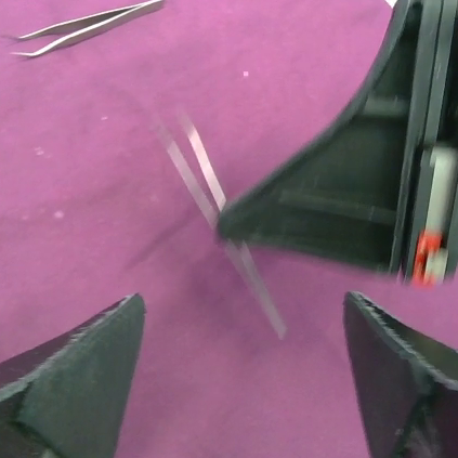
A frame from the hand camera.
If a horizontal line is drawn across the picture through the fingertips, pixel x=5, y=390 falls below it.
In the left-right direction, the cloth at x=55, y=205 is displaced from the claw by 0.109 m to the left.
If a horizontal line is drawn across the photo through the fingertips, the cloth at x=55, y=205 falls above it.
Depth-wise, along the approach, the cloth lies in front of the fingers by 0.086 m.
